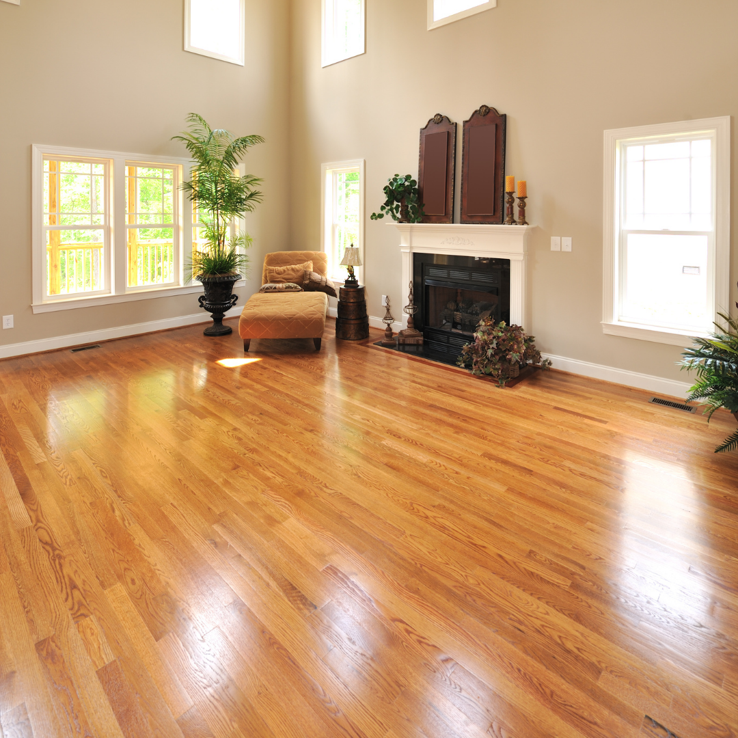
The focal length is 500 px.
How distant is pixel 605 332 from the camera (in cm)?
443

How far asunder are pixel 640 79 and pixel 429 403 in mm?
2987

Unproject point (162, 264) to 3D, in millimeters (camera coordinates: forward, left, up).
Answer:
(6523, 2673, 1357)

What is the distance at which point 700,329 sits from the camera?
153 inches

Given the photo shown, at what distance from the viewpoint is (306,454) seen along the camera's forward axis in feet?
10.2

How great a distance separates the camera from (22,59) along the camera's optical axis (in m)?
4.94

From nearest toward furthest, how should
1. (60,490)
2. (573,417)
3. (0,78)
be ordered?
(60,490) < (573,417) < (0,78)

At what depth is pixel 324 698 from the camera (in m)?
1.51

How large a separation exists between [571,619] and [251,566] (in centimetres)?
126

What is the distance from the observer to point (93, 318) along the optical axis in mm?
5867

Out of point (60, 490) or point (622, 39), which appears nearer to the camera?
point (60, 490)

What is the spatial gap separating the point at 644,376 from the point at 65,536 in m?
4.23

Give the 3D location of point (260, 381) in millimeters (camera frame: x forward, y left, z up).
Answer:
(4508, 968, -113)

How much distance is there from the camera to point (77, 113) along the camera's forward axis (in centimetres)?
537

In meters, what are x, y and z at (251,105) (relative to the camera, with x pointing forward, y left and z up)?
(6.91, 1.60, 3.61)

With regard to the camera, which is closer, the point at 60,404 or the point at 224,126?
the point at 60,404

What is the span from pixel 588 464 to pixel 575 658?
5.01ft

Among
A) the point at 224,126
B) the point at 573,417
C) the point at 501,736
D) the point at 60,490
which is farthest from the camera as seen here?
the point at 224,126

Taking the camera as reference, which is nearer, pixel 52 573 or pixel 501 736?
pixel 501 736

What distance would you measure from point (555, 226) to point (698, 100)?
134 centimetres

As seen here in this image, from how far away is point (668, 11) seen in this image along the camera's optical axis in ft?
12.2

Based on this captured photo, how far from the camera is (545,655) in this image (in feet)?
5.45

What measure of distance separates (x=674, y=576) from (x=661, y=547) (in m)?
0.20
